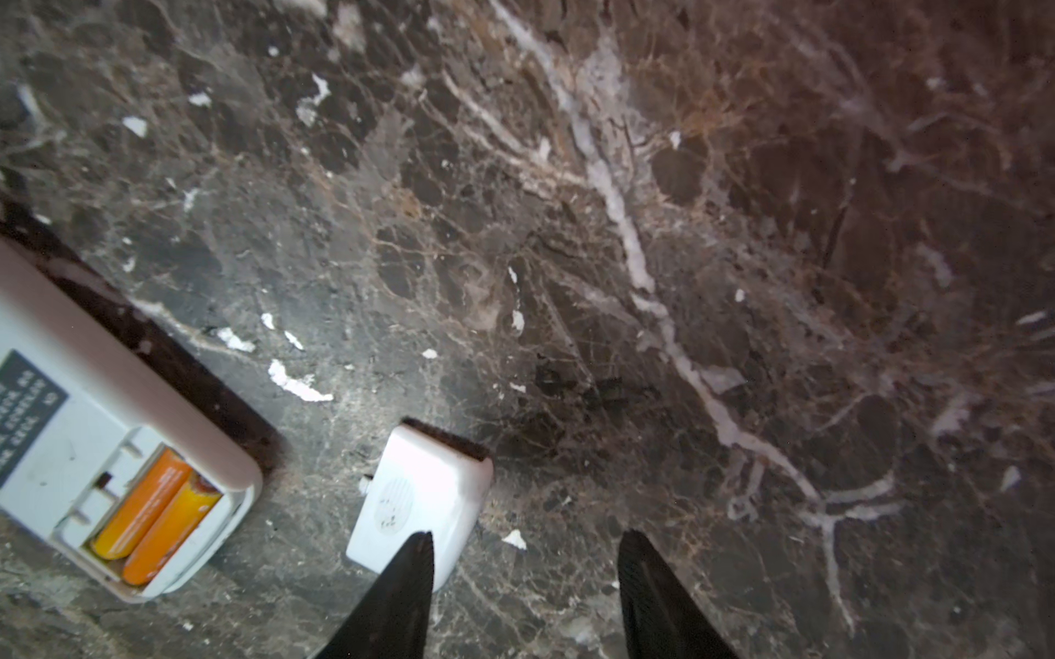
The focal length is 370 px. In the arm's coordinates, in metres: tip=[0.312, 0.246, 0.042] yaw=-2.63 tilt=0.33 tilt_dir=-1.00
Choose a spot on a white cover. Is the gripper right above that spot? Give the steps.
White cover: pixel (422, 497)
Where the gripper would land: (521, 491)
Offset right in the image: about -0.031 m
Offset up in the image: about 0.002 m
Image right, in the arm's axes = (cos(yaw), sin(yaw)) = (cos(-2.63), sin(-2.63)) = (-0.872, -0.490)
Image up, in the arm's axes = (-sin(yaw), cos(yaw)) = (0.490, -0.872)
Move = offset right * image right + offset up * image up = -0.031 * (-0.872, -0.490) + 0.002 * (0.490, -0.872) = (0.028, 0.013) m
Goal = tip + move = (0.312, 0.246) + (0.028, 0.013) = (0.340, 0.259) m
Length of the move = sqrt(0.028^2 + 0.013^2) = 0.031 m
Lined up (within 0.02 m)? 0.031 >= 0.02, so no
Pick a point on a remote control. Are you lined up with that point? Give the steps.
Remote control: pixel (85, 410)
Where the gripper would land: (521, 491)
Offset right in the image: about -0.118 m
Offset up in the image: about 0.032 m
Image right, in the arm's axes = (cos(yaw), sin(yaw)) = (cos(-2.63), sin(-2.63)) = (-0.872, -0.490)
Image up, in the arm's axes = (-sin(yaw), cos(yaw)) = (0.490, -0.872)
Move = offset right * image right + offset up * image up = -0.118 * (-0.872, -0.490) + 0.032 * (0.490, -0.872) = (0.119, 0.030) m
Goal = tip + move = (0.312, 0.246) + (0.119, 0.030) = (0.431, 0.276) m
Length of the move = sqrt(0.119^2 + 0.030^2) = 0.123 m
Lined up (within 0.02 m)? 0.123 >= 0.02, so no
